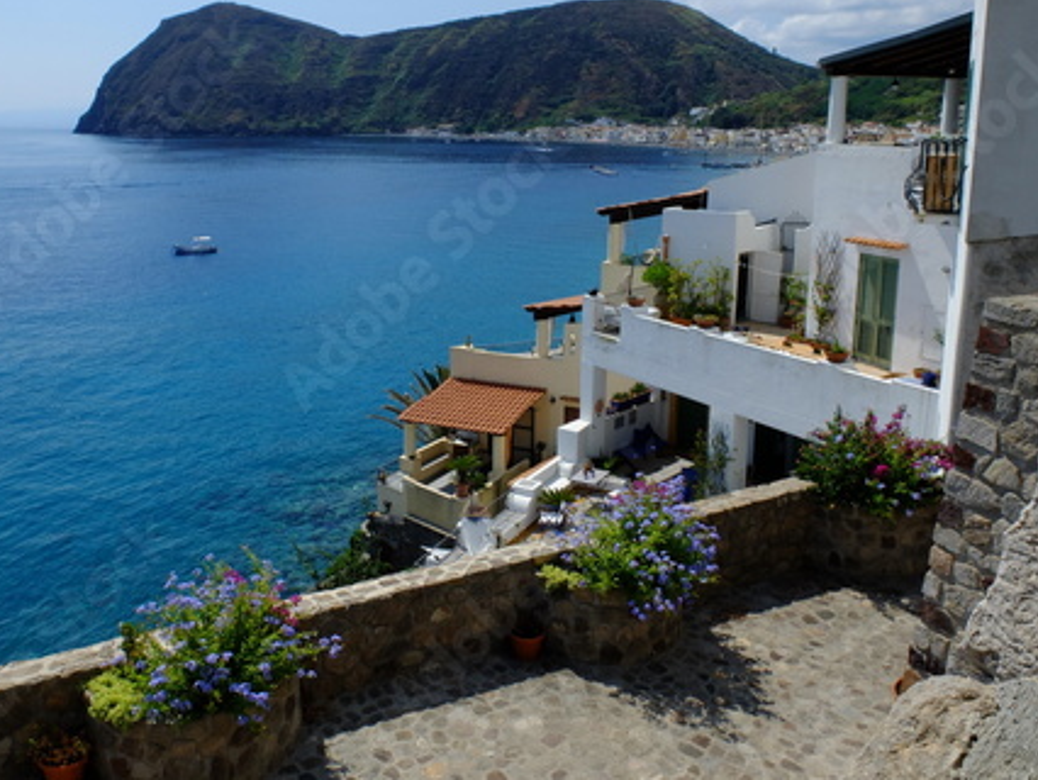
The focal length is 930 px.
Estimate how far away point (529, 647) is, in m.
7.68
